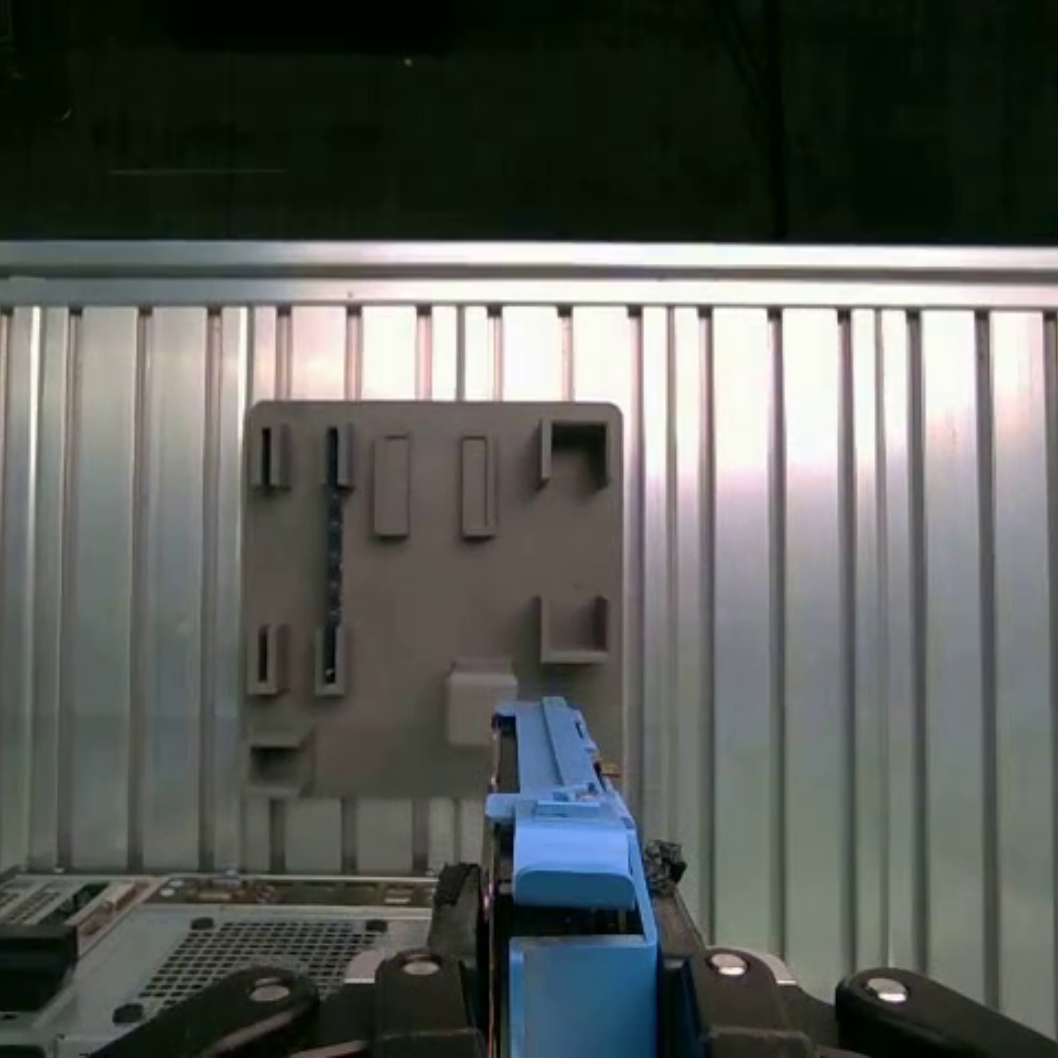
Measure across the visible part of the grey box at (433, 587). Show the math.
Physical size ~ 21.5 cm
Edge pixels: (433, 404), (433, 796)
Size in pixels = 796 - 404 = 392 px
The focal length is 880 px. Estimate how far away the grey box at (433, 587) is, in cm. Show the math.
Distance from the camera = focal length * physical size / size in pixels = 880 * 21.5 / 392 = 48.3 cm
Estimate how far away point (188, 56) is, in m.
1.308
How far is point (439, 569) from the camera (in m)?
0.477
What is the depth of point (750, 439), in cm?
49.2
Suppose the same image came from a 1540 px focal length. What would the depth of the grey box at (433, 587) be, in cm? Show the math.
Distance from the camera = focal length * physical size / size in pixels = 1540 * 21.5 / 392 = 84.5 cm
